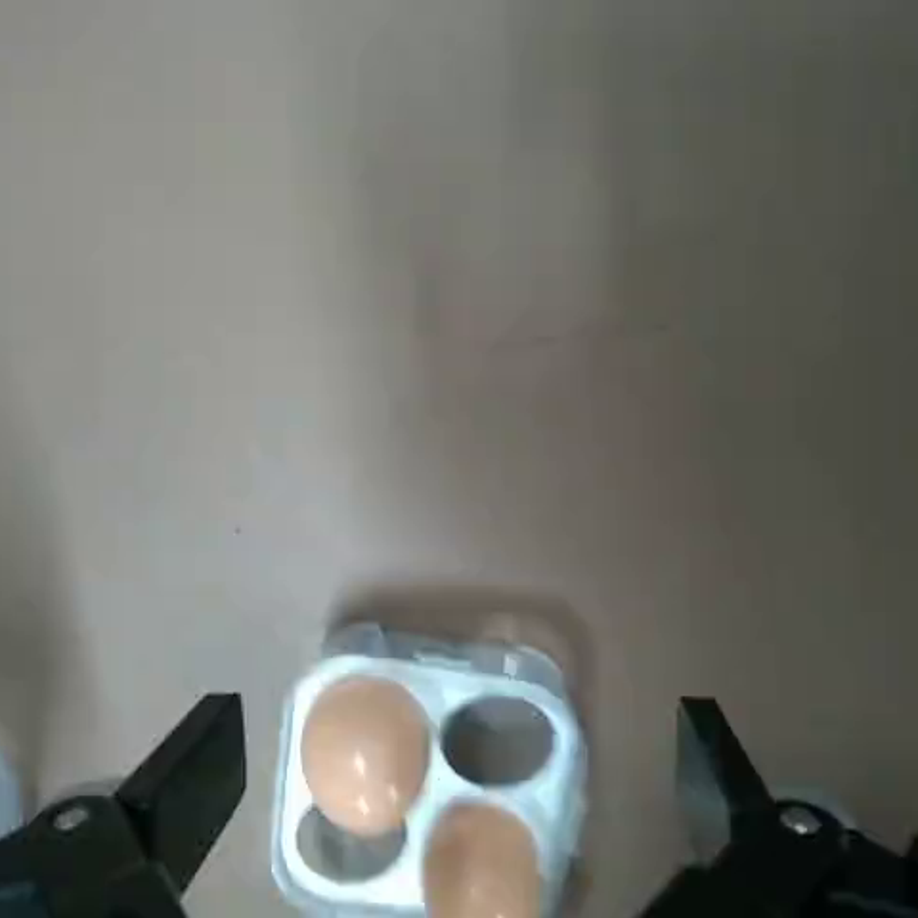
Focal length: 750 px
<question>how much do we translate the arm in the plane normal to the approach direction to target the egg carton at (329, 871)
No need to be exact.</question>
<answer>left: 2in / down: 4in</answer>
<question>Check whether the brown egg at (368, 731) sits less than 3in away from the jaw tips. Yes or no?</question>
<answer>no</answer>
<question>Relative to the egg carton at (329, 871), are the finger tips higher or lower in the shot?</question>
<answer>higher</answer>
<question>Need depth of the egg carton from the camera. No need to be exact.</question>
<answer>roughly 10in</answer>
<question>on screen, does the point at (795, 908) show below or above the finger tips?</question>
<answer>below</answer>
